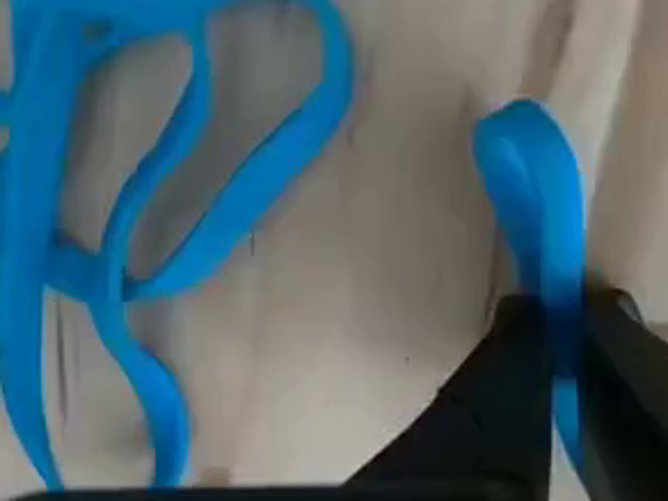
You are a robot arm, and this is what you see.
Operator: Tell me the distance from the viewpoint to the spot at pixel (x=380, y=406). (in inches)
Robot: Roughly 3.9 inches.
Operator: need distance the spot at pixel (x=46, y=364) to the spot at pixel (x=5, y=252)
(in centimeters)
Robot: 1.7 centimeters or so.
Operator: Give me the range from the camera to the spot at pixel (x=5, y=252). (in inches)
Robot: Estimated at 3.9 inches.
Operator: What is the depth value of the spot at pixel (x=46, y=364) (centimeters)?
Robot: Maybe 10.8 centimeters.
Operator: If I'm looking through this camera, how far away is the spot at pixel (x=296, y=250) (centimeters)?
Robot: Depth: 9.4 centimeters.
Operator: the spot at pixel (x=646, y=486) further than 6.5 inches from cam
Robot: no
